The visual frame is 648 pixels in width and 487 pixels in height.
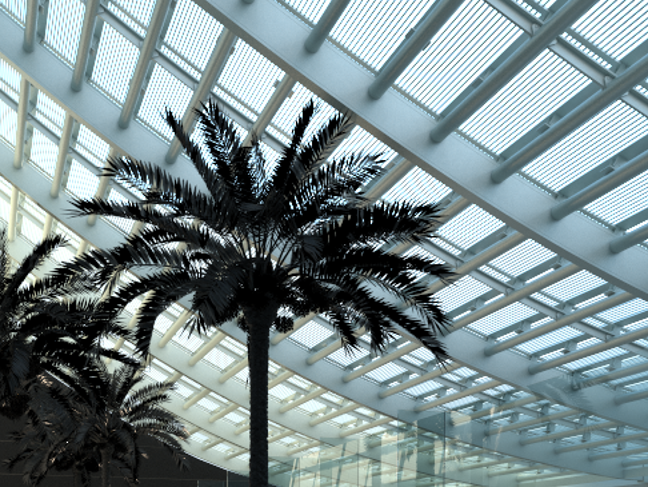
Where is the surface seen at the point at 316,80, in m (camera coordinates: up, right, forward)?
(1.95, -0.09, 15.50)

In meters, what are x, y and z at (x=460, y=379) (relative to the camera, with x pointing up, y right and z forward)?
(-2.90, 2.98, 25.44)

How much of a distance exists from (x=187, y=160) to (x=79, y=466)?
21.5 meters

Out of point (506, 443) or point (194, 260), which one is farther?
point (194, 260)

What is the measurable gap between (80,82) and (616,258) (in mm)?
9546

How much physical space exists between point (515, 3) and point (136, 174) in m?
4.65

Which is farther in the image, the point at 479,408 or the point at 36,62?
the point at 36,62

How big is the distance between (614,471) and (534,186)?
315 inches

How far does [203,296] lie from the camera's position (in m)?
13.3

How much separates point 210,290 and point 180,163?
26.6 ft

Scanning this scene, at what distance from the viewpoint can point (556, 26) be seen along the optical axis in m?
12.6

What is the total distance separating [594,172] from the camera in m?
15.4

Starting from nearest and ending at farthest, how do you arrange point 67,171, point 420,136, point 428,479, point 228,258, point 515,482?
point 515,482, point 428,479, point 228,258, point 420,136, point 67,171

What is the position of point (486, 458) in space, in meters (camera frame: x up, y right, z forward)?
(-1.96, 1.52, 10.76)

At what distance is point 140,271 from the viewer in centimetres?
2671

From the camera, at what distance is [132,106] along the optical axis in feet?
65.9

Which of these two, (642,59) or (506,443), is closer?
(506,443)

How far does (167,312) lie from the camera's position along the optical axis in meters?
29.9

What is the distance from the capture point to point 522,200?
1593 cm

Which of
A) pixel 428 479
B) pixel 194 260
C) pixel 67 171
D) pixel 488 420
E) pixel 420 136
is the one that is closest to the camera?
pixel 488 420

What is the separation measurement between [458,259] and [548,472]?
959cm

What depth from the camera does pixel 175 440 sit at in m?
34.4

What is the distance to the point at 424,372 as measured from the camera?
81.6 ft
